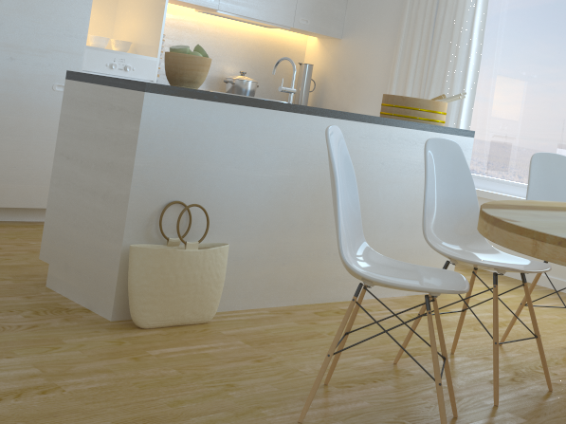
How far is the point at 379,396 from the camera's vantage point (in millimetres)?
3017

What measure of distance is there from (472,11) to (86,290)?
12.7 feet

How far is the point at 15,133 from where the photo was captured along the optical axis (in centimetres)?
481

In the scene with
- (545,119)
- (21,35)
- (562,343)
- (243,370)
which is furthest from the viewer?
(545,119)

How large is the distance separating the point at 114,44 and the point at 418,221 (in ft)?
7.74

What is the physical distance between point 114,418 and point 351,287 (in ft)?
7.03

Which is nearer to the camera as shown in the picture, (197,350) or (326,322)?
(197,350)

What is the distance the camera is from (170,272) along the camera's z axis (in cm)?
332

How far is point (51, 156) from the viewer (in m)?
5.02

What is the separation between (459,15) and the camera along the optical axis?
6112 millimetres

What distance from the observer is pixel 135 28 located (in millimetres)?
5632

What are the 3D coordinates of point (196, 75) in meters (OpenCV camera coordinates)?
(-0.36, -0.57, 3.50)

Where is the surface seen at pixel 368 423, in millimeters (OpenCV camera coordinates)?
(261, 649, 2748)

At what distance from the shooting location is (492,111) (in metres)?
6.14

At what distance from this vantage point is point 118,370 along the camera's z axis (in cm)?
282

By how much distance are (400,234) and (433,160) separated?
3.97ft

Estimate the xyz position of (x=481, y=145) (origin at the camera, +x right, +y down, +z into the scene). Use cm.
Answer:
(144, -49, 621)

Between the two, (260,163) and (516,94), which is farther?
(516,94)

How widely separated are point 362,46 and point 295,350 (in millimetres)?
3977

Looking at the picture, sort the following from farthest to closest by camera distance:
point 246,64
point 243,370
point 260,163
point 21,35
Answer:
point 246,64
point 21,35
point 260,163
point 243,370

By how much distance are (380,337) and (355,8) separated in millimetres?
3809

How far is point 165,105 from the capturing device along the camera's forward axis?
3313mm

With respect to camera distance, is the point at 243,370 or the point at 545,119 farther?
the point at 545,119
